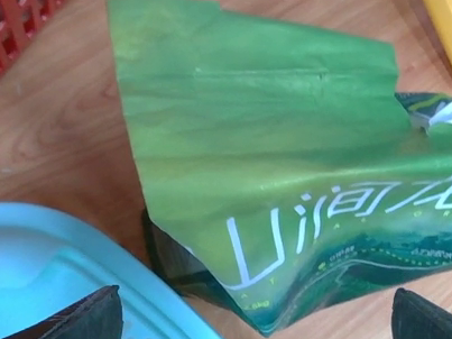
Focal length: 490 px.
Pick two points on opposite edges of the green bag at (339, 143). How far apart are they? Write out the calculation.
Actual span ~ 15.1 cm
Edges: (305, 314), (361, 38)
Span in pixels = sqrt((361 - 305)**2 + (314 - 38)**2) = 282 px
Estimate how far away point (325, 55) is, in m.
0.210
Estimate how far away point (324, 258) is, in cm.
24.7
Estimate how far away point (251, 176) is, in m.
0.168
